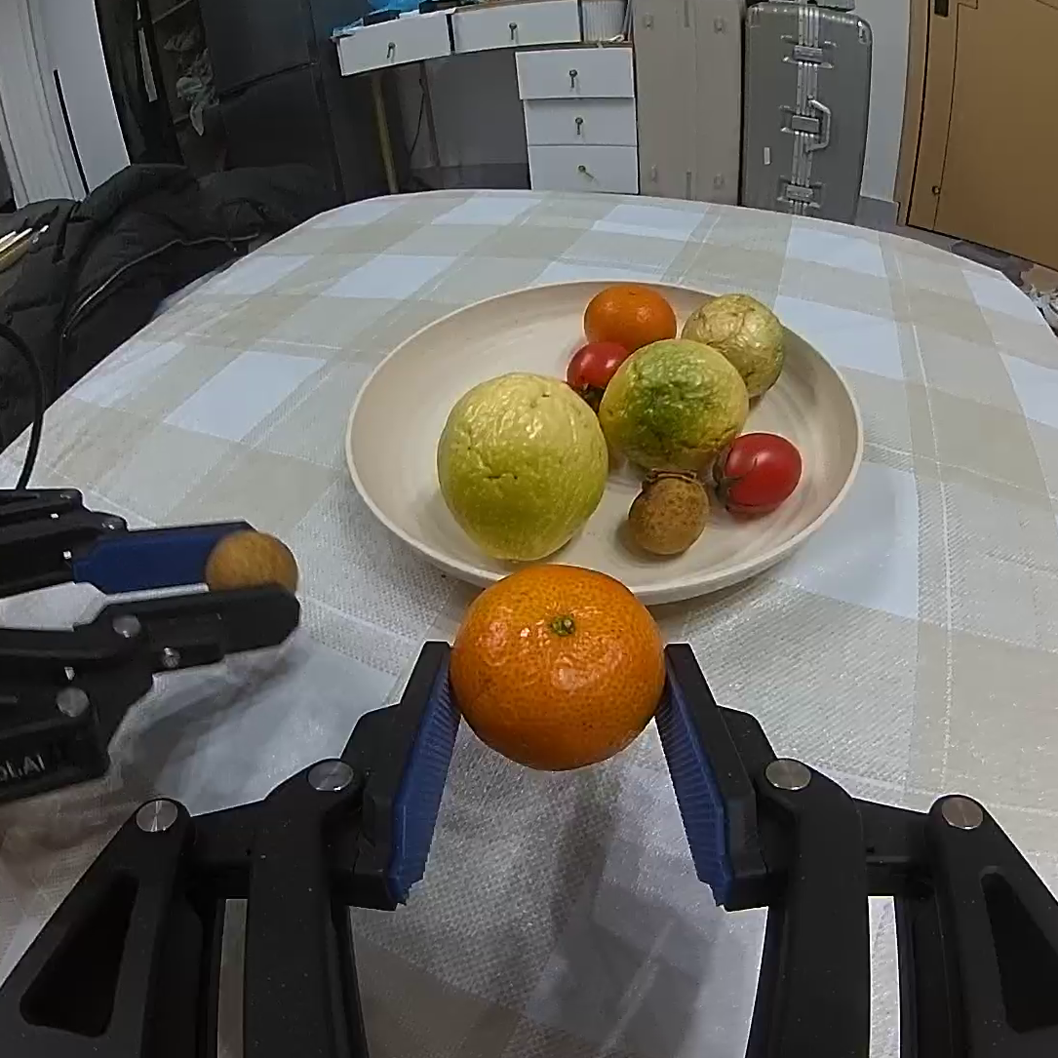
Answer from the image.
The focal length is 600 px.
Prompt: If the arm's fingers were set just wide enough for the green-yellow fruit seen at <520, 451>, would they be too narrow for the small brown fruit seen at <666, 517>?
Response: no

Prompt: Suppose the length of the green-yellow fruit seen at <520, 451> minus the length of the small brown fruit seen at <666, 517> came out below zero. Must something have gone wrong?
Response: yes

